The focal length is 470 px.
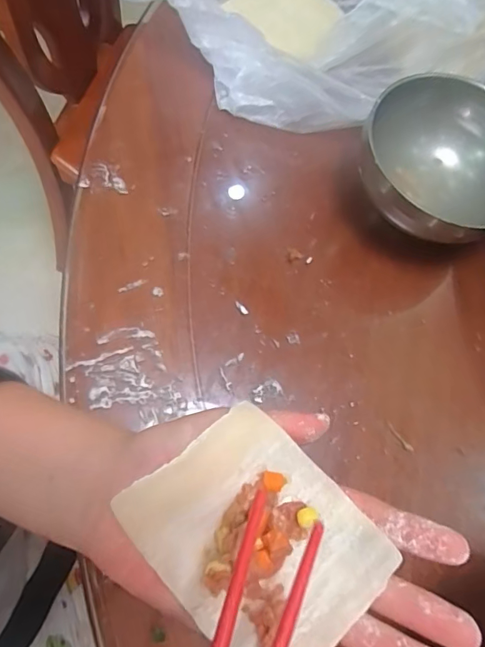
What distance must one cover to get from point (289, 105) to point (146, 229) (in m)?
0.146

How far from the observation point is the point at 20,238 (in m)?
1.031

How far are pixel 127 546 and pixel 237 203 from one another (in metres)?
0.238

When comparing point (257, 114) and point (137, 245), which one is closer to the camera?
point (137, 245)

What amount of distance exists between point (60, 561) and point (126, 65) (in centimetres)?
42.6

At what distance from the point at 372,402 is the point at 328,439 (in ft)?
0.131

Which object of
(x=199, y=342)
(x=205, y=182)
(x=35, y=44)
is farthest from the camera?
(x=35, y=44)

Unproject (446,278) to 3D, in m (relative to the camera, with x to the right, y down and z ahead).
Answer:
(0.147, -0.033, 0.347)

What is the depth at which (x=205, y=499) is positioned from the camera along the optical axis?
0.196 m

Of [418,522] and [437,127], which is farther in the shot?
[437,127]

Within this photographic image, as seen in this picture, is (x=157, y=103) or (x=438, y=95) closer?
(x=438, y=95)

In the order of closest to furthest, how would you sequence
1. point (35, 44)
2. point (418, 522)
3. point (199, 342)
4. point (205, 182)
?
point (418, 522) → point (199, 342) → point (205, 182) → point (35, 44)

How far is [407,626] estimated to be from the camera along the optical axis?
0.185 m

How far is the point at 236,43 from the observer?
0.335 metres

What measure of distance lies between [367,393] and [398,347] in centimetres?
4.1

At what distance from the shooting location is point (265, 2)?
39.7 cm

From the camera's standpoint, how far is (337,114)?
36.2cm

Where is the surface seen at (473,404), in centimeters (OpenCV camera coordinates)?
(15.1, 5.3, 32.2)

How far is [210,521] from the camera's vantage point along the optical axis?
0.199 meters

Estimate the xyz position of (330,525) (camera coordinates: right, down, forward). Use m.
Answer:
(0.036, 0.085, 0.204)

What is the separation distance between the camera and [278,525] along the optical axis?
7.67 inches

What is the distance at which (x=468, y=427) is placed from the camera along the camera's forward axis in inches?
12.47

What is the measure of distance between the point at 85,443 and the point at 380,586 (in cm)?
13.5
